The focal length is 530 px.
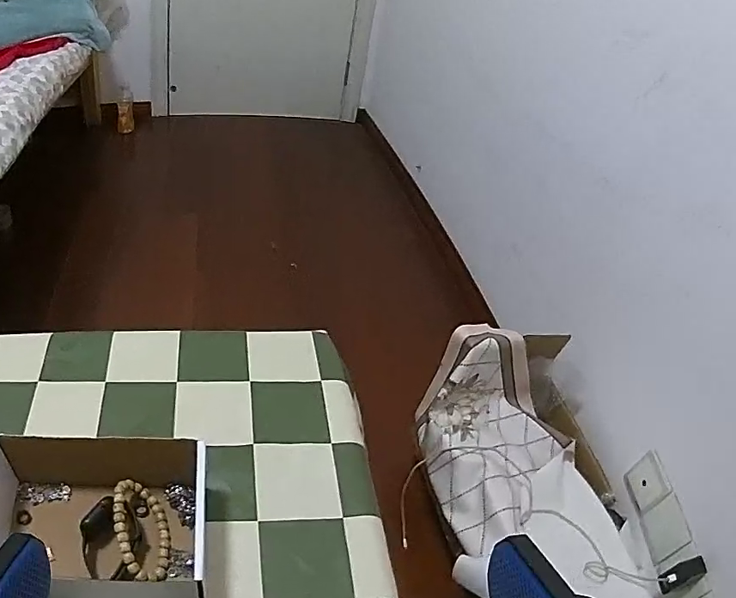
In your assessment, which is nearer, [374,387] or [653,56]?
[653,56]

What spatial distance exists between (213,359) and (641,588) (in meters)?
0.69

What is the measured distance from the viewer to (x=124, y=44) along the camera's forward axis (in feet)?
6.35

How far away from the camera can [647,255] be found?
82.8cm

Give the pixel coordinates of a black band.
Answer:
(98, 534)

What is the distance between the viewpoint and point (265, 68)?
7.195ft

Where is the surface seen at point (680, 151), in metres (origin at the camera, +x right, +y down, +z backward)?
(0.519, -0.258, -0.739)

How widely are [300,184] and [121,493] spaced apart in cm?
160.7

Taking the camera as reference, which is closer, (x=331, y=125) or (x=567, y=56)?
(x=567, y=56)

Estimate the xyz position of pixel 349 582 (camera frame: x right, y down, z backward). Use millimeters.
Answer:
(-9, 231, -391)

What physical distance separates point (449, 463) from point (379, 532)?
40.5cm

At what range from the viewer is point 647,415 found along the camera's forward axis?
0.80m

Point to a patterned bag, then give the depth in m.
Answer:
(508,474), 0.817 m

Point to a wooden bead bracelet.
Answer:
(143, 530)

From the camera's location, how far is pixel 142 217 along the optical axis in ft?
5.04

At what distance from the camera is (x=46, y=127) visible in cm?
200.5

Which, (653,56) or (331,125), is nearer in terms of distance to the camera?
(653,56)

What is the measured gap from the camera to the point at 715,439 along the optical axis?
25.68 inches

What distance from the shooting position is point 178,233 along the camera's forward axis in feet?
4.91

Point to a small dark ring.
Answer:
(25, 519)

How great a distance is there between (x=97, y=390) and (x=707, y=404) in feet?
2.70

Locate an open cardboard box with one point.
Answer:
(122, 596)
